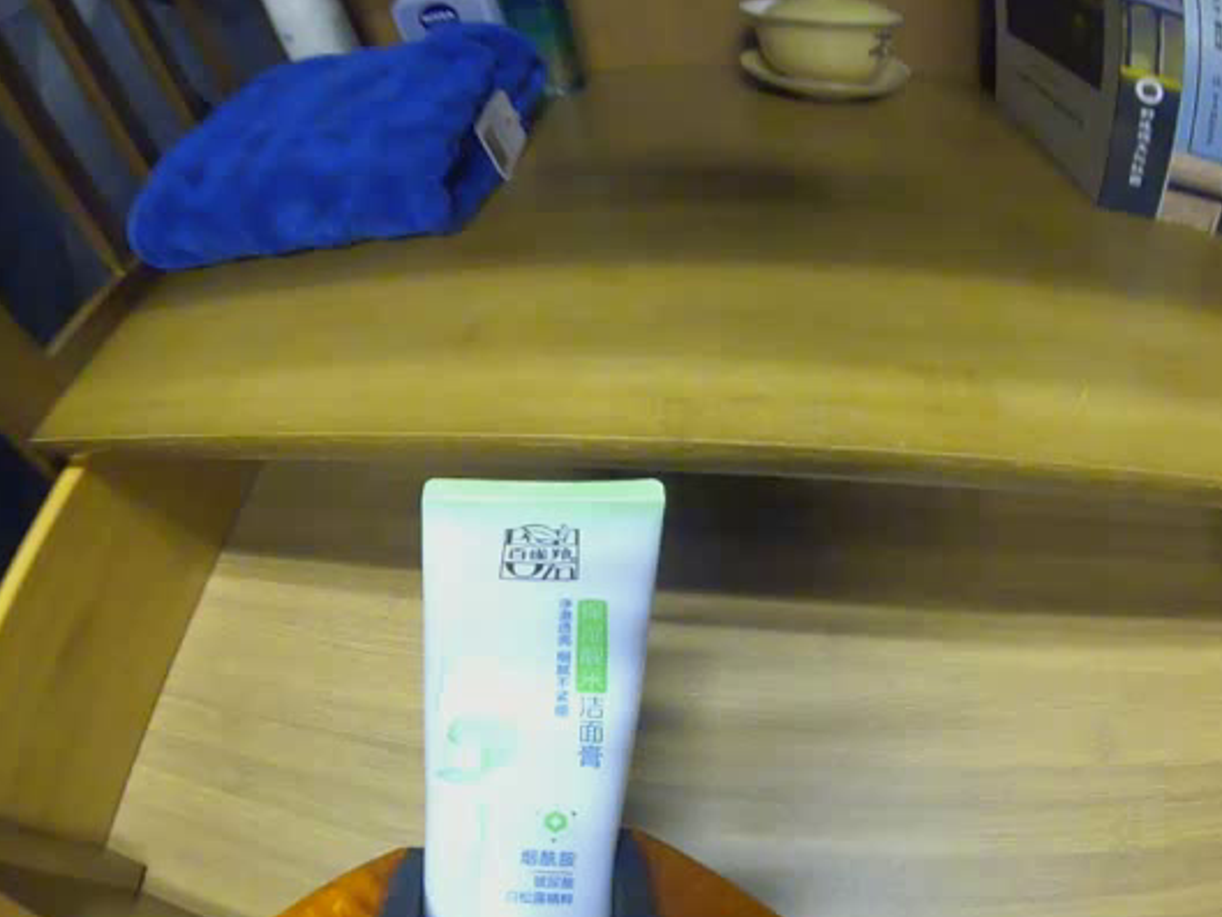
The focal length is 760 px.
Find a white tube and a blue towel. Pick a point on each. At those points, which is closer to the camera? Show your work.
White tube: at (546, 546), depth ≈ 12.7 cm
Blue towel: at (329, 160), depth ≈ 26.3 cm
Comparison: 12.7 < 26.3
Answer: white tube
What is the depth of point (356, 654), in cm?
34.8
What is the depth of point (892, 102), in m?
0.30
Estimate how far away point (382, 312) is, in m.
0.27
